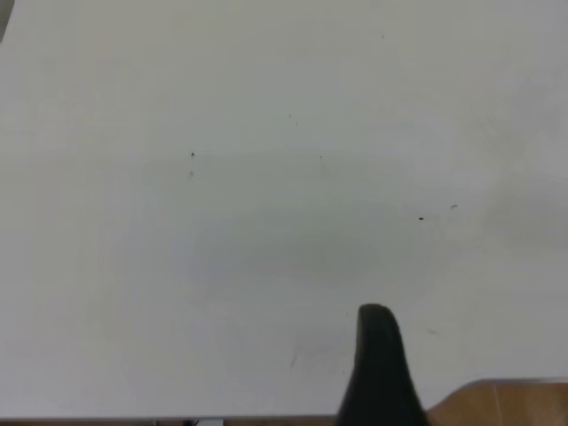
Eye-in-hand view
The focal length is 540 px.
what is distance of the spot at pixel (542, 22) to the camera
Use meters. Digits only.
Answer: 0.574
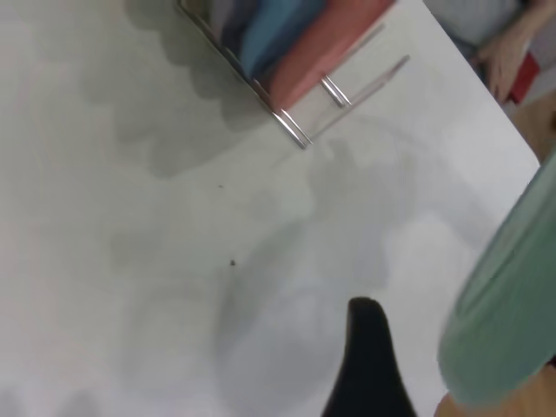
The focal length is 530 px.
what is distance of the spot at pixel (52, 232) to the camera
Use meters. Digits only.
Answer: 0.353
